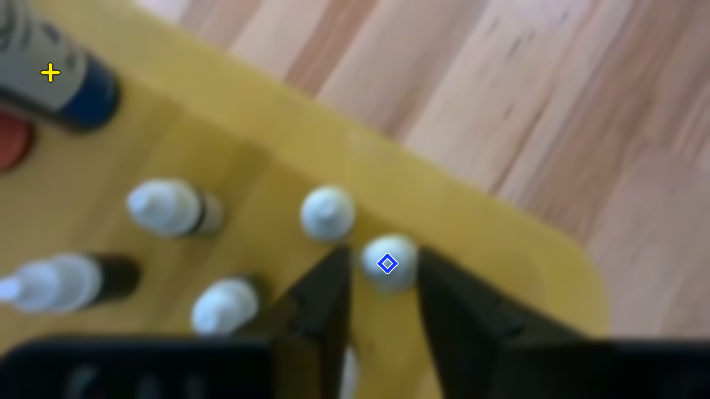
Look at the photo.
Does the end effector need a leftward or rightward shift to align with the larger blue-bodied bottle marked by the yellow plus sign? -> Left
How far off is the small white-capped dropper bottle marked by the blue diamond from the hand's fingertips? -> About 0.010m
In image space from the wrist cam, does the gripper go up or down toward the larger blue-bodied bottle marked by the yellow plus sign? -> Up
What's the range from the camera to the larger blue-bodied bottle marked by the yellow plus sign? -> About 0.115m
